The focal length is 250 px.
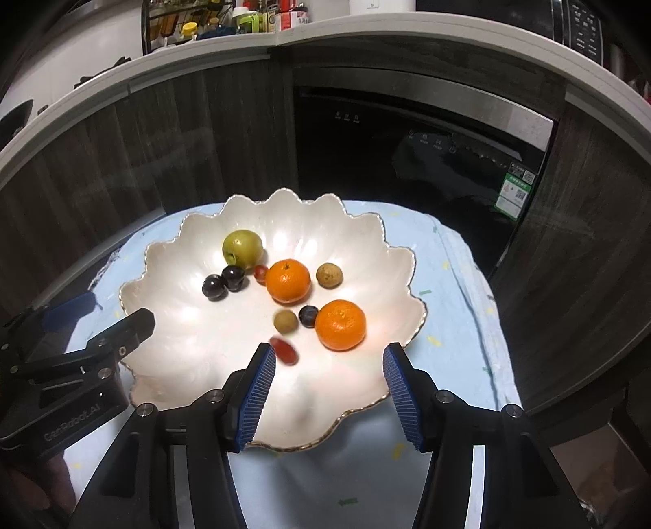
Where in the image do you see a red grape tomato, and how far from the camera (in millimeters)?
(284,349), 213 millimeters

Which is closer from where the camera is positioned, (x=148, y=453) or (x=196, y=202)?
(x=148, y=453)

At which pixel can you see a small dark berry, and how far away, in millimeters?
(308, 316), 232 millimeters

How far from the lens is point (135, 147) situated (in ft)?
1.217

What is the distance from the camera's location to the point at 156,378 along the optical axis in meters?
0.164

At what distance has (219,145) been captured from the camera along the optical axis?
522 millimetres

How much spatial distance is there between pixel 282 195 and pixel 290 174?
19.28 inches

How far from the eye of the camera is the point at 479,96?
237 mm

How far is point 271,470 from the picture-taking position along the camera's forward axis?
152 mm

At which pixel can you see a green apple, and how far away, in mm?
(242, 247), 259 mm

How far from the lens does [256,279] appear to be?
27.2 centimetres

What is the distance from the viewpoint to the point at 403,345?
16.8 centimetres

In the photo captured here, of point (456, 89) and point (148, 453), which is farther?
point (456, 89)

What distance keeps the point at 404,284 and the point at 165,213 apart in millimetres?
610

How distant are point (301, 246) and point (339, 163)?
1.176 feet

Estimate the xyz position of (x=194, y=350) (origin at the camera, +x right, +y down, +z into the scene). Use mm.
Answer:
(-134, 69, 216)

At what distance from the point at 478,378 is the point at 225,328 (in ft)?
0.838

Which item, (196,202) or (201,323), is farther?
(196,202)

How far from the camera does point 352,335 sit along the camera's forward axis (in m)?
0.203

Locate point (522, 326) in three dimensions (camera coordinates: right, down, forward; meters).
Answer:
(0.370, 0.089, 0.369)
